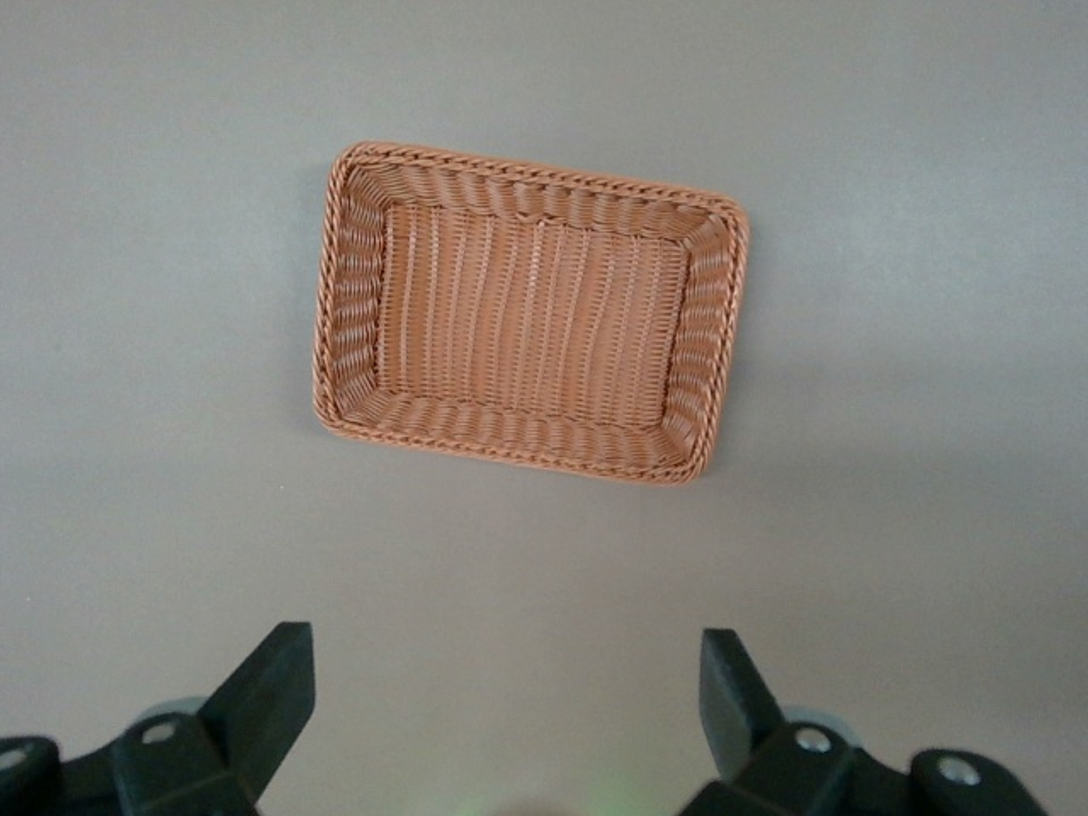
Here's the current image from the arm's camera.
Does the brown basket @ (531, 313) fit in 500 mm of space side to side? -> Yes
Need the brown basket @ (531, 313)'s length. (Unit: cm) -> 34.5 cm end to end.
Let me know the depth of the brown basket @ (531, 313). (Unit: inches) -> About 23.6 in from the camera.
